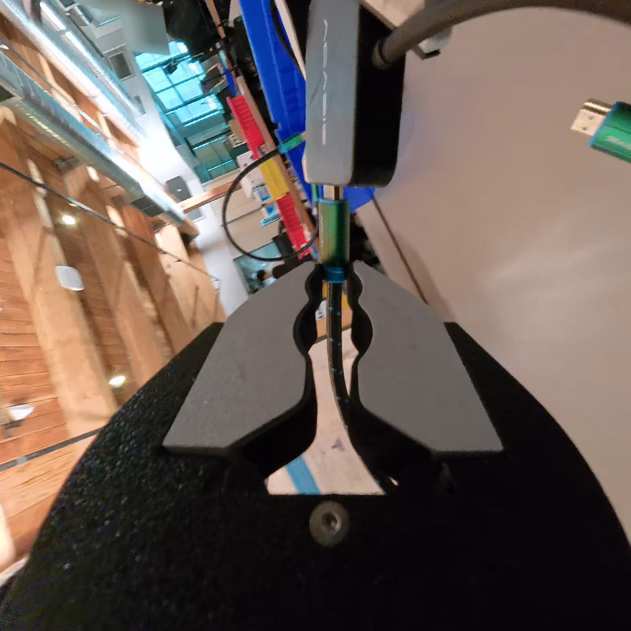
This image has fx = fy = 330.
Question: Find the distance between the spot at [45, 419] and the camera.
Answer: 309.6 cm

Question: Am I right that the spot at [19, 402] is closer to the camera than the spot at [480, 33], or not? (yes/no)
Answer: no

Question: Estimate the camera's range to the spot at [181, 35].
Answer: 296.4 cm

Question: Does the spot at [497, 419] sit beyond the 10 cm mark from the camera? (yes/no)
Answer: no

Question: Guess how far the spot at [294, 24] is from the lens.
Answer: 11.8 cm

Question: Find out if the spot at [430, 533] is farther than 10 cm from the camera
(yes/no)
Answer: no

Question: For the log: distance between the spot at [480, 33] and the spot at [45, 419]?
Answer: 393.1 cm

